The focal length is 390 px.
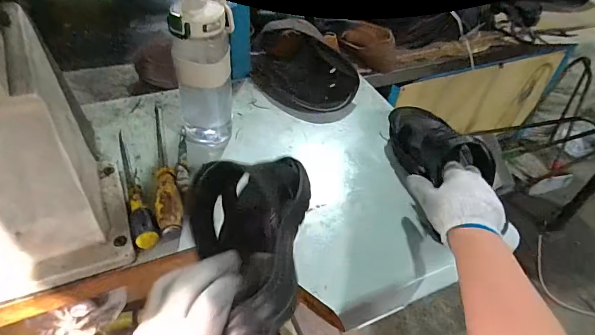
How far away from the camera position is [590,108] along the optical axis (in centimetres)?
235.4

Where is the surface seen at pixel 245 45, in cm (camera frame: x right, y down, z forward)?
(-10.4, -24.6, 77.7)

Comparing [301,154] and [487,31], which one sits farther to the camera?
[487,31]

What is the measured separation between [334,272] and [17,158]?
0.38m

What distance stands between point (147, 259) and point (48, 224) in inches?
4.67

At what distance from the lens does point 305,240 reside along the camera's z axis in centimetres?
51.5

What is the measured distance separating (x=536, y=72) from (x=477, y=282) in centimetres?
177.2

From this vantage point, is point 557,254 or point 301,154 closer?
point 301,154

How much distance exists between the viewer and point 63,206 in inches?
17.12

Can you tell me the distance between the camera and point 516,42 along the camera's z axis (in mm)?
1162

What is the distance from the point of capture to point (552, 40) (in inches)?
47.37

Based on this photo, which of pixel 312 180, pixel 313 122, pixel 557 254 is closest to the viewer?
pixel 312 180

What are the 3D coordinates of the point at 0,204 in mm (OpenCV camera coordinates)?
(-319, 40, 414)

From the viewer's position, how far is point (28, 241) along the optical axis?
0.43 metres

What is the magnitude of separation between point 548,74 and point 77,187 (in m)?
2.00

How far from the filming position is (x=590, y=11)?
1574 millimetres

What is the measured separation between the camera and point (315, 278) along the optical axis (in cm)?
48.1

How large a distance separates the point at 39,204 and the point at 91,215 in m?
0.05

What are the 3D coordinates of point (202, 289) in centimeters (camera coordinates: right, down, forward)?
(-7.2, 9.2, 28.9)

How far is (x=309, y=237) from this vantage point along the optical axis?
1.704ft

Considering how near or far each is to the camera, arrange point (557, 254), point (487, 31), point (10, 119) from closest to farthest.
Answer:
point (10, 119) < point (487, 31) < point (557, 254)

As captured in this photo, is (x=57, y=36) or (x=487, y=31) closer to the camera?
(x=487, y=31)

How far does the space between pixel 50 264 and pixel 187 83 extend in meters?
0.29
